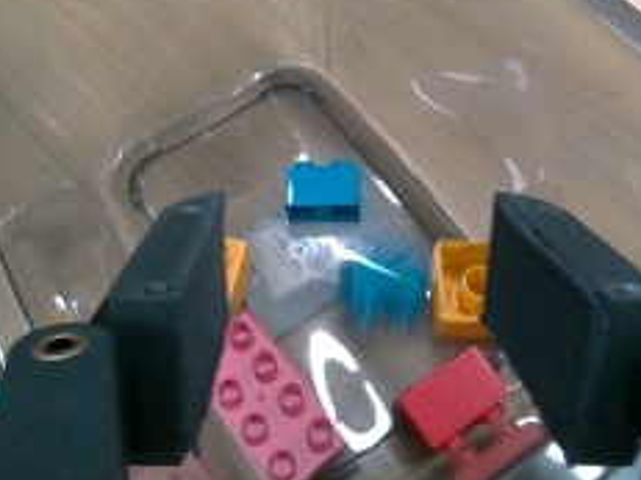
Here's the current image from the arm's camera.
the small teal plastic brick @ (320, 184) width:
31 mm
